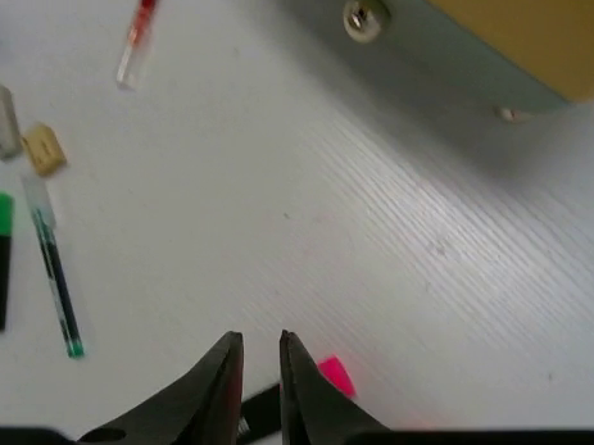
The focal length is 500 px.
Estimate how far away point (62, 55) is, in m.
0.376
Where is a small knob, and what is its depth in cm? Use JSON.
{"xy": [366, 17], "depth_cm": 24.7}
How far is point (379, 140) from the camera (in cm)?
30.4
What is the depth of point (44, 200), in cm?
37.5
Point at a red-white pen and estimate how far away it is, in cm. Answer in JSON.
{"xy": [141, 23], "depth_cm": 35.4}
